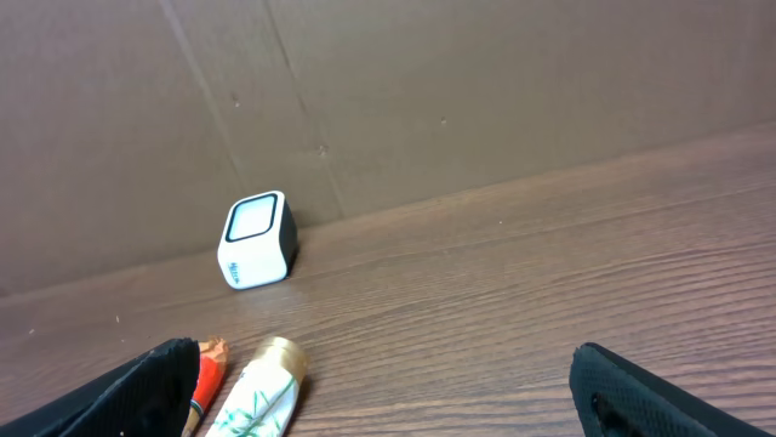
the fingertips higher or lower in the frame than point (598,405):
higher
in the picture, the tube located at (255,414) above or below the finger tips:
below
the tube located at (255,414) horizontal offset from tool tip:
0.094 meters left
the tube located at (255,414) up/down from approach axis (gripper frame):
0.176 meters down
